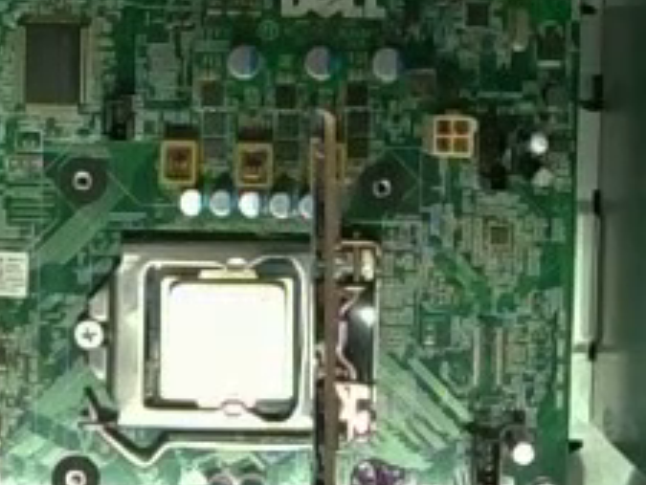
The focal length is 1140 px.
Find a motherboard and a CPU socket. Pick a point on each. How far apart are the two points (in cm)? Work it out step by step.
Motherboard: pixel (47, 334), depth ≈ 28.6 cm
CPU socket: pixel (208, 319), depth ≈ 28.1 cm
Gap across the image ≈ 4.1 cm
Depth gap = 28.6 - 28.1 = 0.5 cm
Distance = sqrt(gap across the image^2 + depth gap^2) = sqrt(4.1^2 + 0.5^2) = 4.1 cm
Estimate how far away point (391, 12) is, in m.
0.29
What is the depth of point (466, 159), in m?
0.29
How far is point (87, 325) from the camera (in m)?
0.28
